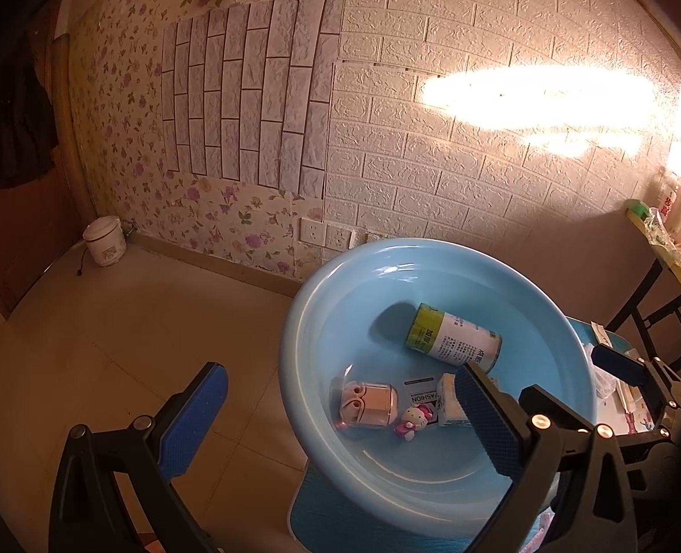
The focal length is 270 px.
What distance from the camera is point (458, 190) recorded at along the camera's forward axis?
62.9 cm

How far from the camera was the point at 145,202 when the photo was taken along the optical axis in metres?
1.018

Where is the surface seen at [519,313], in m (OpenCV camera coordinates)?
(0.184, 0.037, 0.234)

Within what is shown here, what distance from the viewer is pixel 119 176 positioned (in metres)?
0.960

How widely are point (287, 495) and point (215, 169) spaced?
1046 mm

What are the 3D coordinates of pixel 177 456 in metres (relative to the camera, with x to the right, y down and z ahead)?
(-0.051, 0.055, 0.058)

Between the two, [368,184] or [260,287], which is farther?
[260,287]

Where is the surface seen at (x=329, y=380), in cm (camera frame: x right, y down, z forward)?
(-0.9, 8.4, 20.6)

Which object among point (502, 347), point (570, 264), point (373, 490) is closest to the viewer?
point (373, 490)

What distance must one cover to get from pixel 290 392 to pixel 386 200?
65.8cm

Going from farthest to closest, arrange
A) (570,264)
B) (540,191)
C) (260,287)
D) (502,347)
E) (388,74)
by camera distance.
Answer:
1. (260,287)
2. (570,264)
3. (540,191)
4. (388,74)
5. (502,347)

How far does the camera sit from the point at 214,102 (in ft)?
2.116

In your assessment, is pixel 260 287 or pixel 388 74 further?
pixel 260 287

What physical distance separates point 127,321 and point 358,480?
1.212m

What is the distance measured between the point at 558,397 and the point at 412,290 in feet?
0.598

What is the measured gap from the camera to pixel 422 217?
70.9 cm

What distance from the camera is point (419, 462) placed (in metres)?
0.178

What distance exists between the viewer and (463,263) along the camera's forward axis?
0.261 metres

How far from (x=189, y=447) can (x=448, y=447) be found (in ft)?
0.696

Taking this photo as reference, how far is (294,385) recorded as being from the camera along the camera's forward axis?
136 millimetres

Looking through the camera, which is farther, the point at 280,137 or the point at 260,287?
the point at 260,287

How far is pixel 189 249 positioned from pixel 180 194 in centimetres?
28.2

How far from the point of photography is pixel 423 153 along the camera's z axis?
1.976 ft
